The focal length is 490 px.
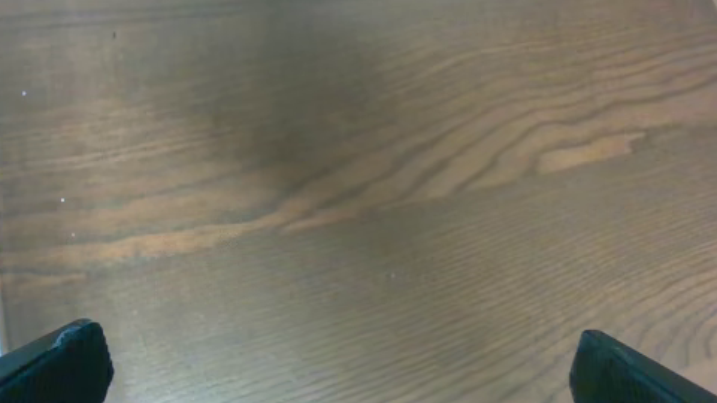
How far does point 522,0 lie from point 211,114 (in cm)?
31.1

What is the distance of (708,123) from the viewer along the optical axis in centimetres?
47.3

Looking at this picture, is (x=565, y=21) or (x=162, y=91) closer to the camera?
(x=162, y=91)

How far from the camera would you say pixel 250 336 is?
13.11 inches

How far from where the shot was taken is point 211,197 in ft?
1.150

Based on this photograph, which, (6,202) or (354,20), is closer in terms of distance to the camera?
(6,202)

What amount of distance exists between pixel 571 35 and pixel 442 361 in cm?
32.7

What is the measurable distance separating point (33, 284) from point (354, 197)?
23.0cm

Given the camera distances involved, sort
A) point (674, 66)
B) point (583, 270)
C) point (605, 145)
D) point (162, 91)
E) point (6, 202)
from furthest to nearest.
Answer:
point (674, 66)
point (605, 145)
point (583, 270)
point (162, 91)
point (6, 202)

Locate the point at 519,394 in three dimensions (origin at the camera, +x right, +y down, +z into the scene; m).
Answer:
(0.117, 0.142, 0.365)

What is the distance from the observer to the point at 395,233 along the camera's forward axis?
375 millimetres

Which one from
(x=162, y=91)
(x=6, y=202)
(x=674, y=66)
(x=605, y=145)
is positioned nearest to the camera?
(x=6, y=202)

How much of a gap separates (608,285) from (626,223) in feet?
0.195

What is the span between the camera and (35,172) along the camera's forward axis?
0.328 meters

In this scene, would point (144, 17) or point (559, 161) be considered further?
point (559, 161)

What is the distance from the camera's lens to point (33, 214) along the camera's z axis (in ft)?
1.053

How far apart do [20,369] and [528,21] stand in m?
0.480

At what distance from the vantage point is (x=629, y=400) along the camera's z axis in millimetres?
79

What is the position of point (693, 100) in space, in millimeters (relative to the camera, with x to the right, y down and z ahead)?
(321, -97, 477)

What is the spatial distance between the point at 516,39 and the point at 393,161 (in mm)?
176

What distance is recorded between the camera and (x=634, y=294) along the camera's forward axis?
0.407 m

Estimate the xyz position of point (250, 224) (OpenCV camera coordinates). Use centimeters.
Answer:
(-8.0, 1.7, 35.2)

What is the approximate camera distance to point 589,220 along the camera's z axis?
416 mm
